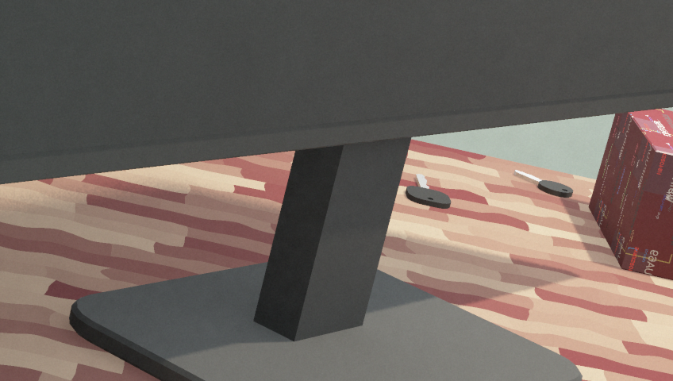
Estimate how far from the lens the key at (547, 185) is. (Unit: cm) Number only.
138.6
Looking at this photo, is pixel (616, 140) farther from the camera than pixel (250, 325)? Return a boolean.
true
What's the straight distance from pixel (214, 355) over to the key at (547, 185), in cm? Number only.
50.5
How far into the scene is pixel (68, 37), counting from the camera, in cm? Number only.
75.1
